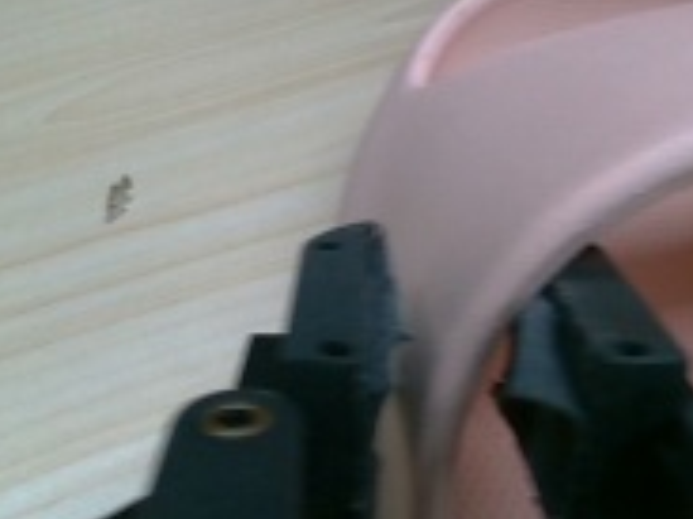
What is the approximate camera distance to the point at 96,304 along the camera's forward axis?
174 millimetres

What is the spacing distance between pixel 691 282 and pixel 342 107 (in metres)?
0.099

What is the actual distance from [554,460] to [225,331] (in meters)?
0.099

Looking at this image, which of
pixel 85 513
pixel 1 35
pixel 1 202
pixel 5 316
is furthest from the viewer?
pixel 1 35

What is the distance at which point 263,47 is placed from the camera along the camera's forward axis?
240 mm

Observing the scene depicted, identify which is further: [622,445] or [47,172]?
[47,172]

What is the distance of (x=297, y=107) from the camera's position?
219 millimetres

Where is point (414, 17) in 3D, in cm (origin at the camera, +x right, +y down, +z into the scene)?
(2.1, -7.4, 25.0)

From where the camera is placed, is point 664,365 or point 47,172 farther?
point 47,172

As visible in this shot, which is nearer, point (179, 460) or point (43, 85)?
point (179, 460)

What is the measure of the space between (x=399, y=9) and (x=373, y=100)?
4.9 cm

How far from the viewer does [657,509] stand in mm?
76

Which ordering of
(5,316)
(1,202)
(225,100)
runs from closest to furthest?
(5,316) → (1,202) → (225,100)

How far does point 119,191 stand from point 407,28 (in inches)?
3.99

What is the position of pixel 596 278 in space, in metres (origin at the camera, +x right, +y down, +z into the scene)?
(0.027, 0.002, 0.088)

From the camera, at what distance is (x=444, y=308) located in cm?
9.3

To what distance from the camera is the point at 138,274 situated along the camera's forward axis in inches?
7.09

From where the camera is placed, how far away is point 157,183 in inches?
7.88

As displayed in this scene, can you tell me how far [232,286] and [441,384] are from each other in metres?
0.095

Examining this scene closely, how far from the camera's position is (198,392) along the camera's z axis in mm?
158

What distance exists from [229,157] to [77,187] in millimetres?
37

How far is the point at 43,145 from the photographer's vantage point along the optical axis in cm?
21.2

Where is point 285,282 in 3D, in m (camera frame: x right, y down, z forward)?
(-0.013, 0.005, 0.176)
